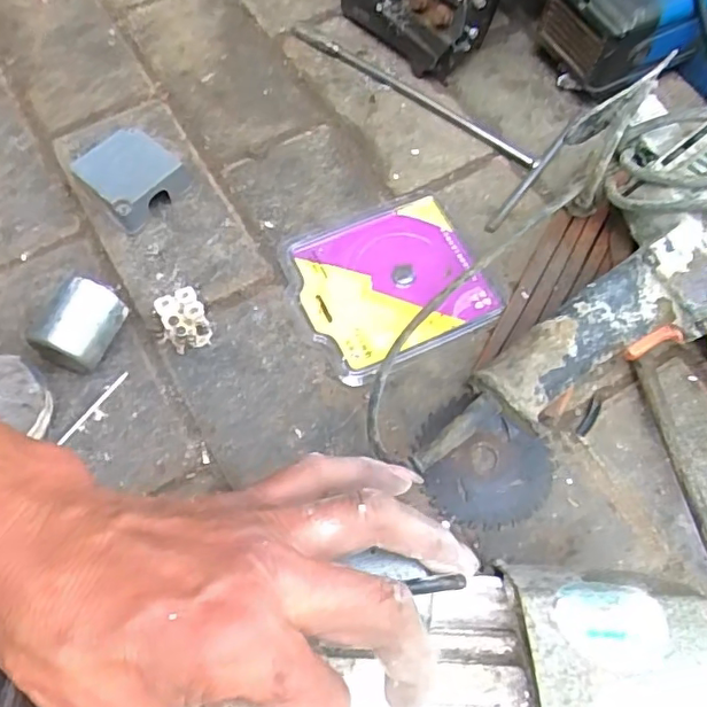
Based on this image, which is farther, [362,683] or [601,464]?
[601,464]

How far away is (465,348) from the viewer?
532 millimetres

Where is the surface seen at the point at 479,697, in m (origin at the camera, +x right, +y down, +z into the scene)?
(0.054, 0.147, 0.275)

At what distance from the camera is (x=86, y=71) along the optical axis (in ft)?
2.141

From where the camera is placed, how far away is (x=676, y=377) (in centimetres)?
52.5

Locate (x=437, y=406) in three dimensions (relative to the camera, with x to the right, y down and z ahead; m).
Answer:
(0.067, 0.042, 0.509)

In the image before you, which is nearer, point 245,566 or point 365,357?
point 245,566

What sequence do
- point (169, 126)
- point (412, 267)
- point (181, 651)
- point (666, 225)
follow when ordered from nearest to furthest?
1. point (181, 651)
2. point (666, 225)
3. point (412, 267)
4. point (169, 126)

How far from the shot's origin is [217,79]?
0.647 metres

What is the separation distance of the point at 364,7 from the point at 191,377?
16.19 inches

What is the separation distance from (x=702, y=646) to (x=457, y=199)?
0.414m

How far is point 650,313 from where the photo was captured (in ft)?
1.418

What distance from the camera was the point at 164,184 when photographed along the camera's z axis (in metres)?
0.560

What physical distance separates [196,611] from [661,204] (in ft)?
1.283

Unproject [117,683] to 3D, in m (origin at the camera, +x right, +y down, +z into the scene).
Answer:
(-0.069, 0.097, 0.189)

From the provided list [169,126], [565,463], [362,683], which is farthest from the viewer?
[169,126]

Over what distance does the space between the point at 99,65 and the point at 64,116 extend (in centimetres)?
6.9

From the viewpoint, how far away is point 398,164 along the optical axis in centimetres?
60.3

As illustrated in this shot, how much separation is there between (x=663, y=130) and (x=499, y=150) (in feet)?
0.608

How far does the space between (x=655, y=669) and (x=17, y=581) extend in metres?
0.258

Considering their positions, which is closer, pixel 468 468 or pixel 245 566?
pixel 245 566

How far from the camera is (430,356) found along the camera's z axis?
528 millimetres

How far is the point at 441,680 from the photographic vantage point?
0.277 meters
